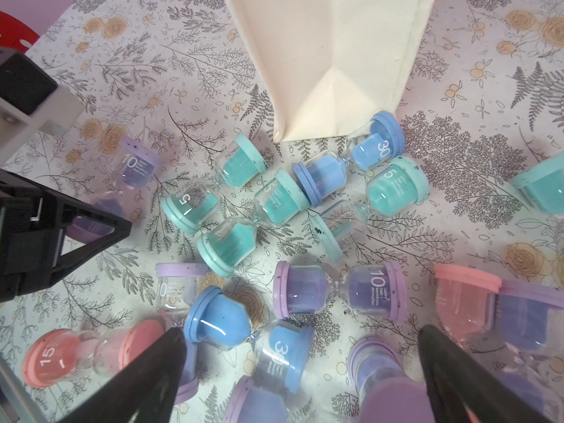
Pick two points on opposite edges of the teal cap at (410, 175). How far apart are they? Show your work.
Real size ~ 4.0 cm
Endpoints: (398, 156), (426, 198)
Apparent size = sqrt((426 - 398)**2 + (198 - 156)**2) = 50 px
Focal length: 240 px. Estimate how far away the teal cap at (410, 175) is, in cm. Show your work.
Distance from the camera = focal length * real size / apparent size = 240 * 4.0 / 50 = 19.2 cm
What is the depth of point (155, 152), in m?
0.288
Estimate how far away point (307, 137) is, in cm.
25.9
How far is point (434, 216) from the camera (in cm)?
22.5
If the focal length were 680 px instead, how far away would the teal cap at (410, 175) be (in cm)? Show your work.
Distance from the camera = focal length * real size / apparent size = 680 * 4.0 / 50 = 54.4 cm
